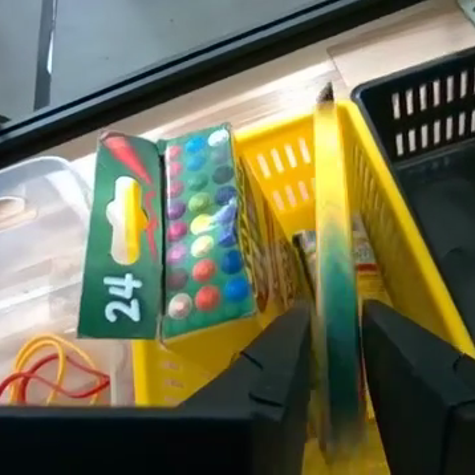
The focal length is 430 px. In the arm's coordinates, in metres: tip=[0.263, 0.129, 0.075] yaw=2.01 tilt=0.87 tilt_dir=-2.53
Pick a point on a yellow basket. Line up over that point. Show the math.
Yellow basket: pixel (402, 284)
Where the gripper would land: (364, 382)
Offset right in the picture ≈ 0.021 m
Offset up in the picture ≈ 0.032 m
Picture right, in the arm's axes = (cos(yaw), sin(yaw)) = (cos(2.01), sin(2.01)) = (-0.425, 0.905)
Picture up, in the arm's axes = (-sin(yaw), cos(yaw)) = (-0.905, -0.425)
Move = offset right × picture right + offset up × picture up = 0.021 × (-0.425, 0.905) + 0.032 × (-0.905, -0.425) = (-0.038, 0.005) m
Target = tip + move = (0.263, 0.129) + (-0.038, 0.005) = (0.225, 0.134) m
Distance to move = √((-0.038)² + 0.005²) = 0.038 m
Lined up before the move (within 0.02 m)? 0.038 ≥ 0.02, so no
